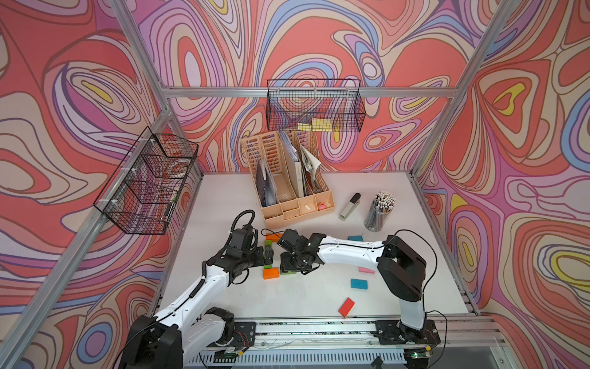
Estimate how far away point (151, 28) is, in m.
0.757
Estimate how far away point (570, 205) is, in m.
0.557
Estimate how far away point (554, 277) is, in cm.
58.7
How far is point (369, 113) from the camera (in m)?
1.025
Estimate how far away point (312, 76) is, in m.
0.904
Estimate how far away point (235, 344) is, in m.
0.725
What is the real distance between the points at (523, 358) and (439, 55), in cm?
103.0
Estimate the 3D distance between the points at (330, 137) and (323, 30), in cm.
45.0
